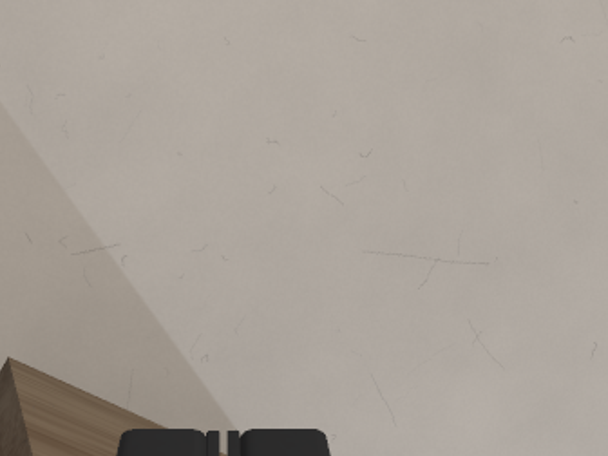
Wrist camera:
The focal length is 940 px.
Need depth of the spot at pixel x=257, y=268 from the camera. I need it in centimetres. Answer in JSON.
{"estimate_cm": 21.0}

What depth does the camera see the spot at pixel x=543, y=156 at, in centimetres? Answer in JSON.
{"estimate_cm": 23.2}

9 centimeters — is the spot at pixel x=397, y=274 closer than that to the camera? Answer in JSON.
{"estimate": false}

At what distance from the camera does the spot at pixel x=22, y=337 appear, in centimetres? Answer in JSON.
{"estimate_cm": 19.3}

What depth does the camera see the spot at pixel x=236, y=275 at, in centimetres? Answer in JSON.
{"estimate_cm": 20.9}

